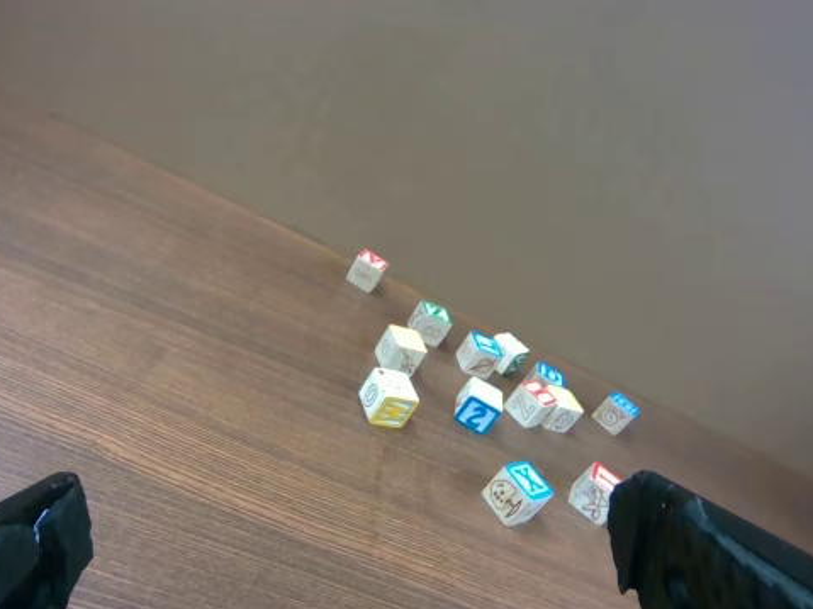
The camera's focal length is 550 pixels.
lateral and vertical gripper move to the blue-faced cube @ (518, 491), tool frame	10.9 cm right / 20.4 cm down.
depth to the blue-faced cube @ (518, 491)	37.3 cm.
